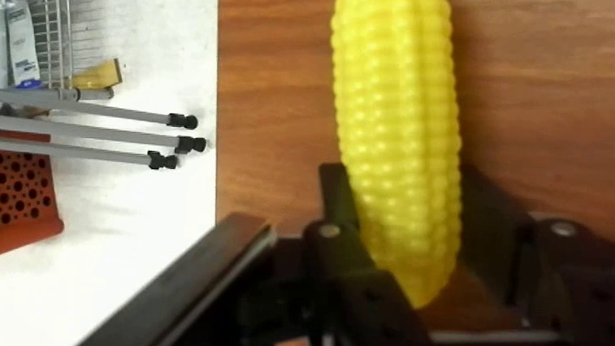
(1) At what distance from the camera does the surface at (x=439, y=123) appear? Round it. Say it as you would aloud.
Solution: fifteen centimetres
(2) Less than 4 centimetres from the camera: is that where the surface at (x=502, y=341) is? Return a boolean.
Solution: false
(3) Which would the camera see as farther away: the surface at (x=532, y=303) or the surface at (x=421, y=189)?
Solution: the surface at (x=421, y=189)
